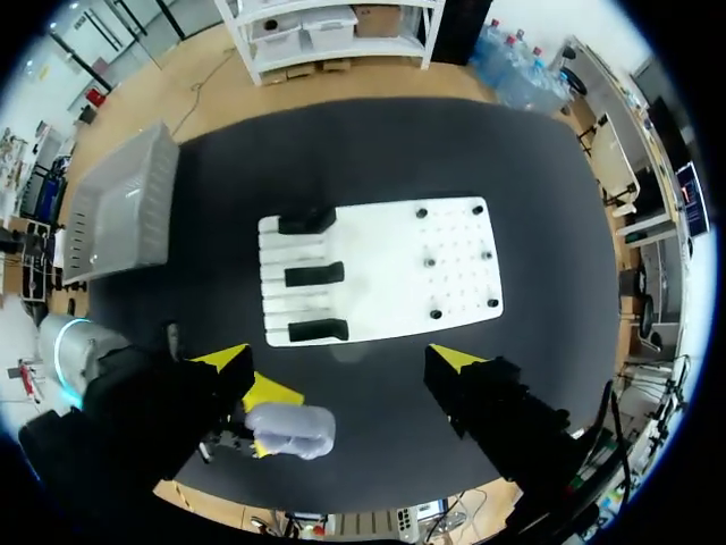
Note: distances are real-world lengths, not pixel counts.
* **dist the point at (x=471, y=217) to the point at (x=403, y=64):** 161.2 centimetres.
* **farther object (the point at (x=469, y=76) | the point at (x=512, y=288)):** The point at (x=469, y=76).
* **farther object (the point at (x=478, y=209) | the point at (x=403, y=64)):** The point at (x=403, y=64).
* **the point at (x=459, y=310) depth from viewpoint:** 26.3 centimetres.
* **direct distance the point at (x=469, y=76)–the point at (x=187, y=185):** 186.6 centimetres.
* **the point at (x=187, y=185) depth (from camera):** 30.2 centimetres.
